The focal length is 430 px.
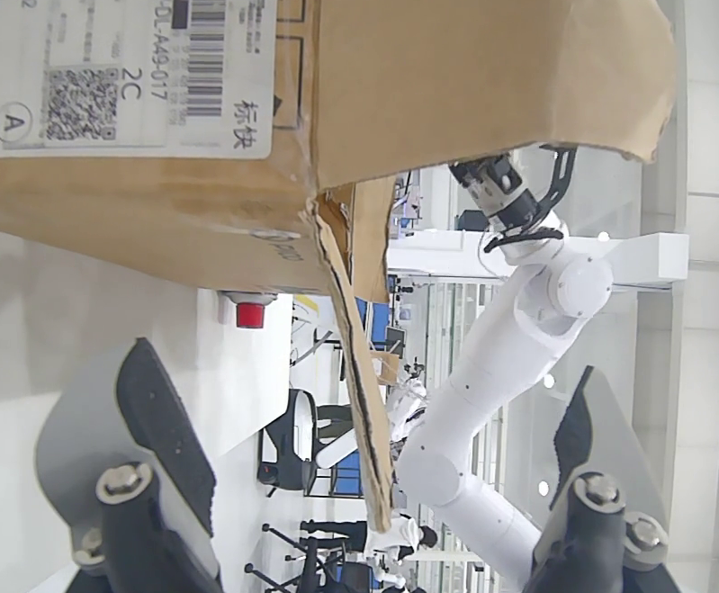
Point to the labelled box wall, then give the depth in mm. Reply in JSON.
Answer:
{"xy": [147, 57], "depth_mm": 156}

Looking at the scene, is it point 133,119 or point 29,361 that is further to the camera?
point 29,361

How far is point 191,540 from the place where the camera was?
0.074 metres

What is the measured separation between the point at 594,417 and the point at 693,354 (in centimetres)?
596.2

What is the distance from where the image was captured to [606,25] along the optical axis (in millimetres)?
103

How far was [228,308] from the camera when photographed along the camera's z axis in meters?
0.548

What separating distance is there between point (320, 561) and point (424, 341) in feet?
12.518

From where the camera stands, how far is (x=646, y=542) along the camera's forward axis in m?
0.072

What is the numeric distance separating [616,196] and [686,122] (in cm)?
108.2

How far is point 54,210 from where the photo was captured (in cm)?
17.4

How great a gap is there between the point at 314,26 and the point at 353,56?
0.023 metres

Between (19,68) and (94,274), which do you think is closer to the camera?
(19,68)

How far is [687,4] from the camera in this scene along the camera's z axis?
4.819 meters

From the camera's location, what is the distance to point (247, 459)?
2757 millimetres

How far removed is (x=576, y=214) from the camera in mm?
6035

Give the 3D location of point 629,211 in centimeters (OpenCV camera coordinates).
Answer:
(340.2, -107.8, 541.4)

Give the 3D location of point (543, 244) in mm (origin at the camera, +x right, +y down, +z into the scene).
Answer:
(215, -61, 505)

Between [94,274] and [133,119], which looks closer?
[133,119]
